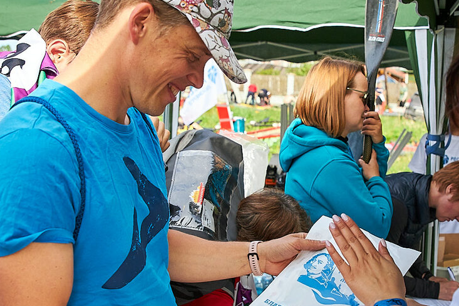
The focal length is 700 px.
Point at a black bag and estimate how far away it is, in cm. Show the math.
Position in the image: (203, 195)
Opposite edges: (195, 299), (205, 128)
Size in the image = sqrt((205 - 195)^2 + (299 - 128)^2) = 171 px
Actual size: about 43.7 cm
Depth = focal length * actual size / size in the image = 700 * 43.7 / 171 = 178.9 cm
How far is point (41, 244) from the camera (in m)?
0.884
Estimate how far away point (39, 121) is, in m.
0.938
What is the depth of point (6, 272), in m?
0.884
